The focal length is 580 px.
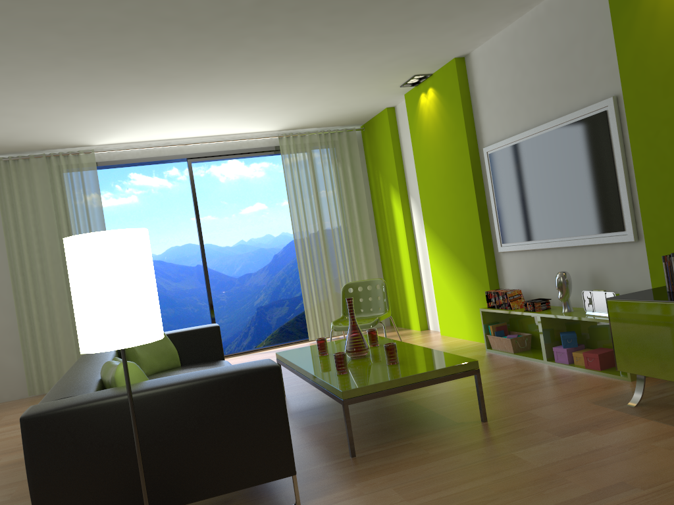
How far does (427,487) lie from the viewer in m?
2.50

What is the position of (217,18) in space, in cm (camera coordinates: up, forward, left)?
(148, 369, 76)

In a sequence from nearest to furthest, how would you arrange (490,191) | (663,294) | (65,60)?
(663,294)
(65,60)
(490,191)

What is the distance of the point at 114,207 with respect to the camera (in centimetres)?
1241

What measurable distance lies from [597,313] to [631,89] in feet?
4.76

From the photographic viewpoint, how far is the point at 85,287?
1928mm

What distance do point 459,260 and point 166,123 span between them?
329 centimetres

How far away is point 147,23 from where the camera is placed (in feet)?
11.9

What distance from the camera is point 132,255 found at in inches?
77.8

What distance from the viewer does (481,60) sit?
199 inches

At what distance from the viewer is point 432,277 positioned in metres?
6.31

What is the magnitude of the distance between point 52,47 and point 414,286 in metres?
4.43

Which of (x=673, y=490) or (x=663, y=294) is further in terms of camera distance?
(x=663, y=294)

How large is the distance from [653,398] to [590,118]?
1.85m

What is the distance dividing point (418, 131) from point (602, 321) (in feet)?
10.0

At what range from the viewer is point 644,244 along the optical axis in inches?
145

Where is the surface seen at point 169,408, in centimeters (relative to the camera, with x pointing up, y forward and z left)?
(-62, 233, 67)

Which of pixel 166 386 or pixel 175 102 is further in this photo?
pixel 175 102

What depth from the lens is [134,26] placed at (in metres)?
3.63

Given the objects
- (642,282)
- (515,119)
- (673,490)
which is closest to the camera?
(673,490)

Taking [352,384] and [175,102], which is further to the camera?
[175,102]

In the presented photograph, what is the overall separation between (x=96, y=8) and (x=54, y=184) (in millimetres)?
3565

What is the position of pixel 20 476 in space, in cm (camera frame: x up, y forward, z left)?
(-136, 354, 192)
